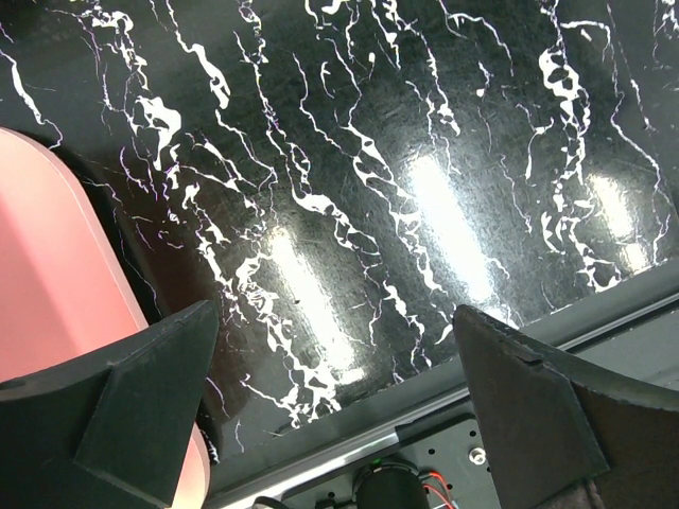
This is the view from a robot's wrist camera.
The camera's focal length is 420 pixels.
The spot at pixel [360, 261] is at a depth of 0.35 m.
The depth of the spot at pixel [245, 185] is 0.34 m.
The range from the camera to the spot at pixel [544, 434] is 0.09 m.
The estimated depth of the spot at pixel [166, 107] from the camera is 0.33 m.
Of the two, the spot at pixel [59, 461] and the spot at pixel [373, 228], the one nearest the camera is the spot at pixel [59, 461].
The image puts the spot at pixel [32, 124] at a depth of 0.33 m.
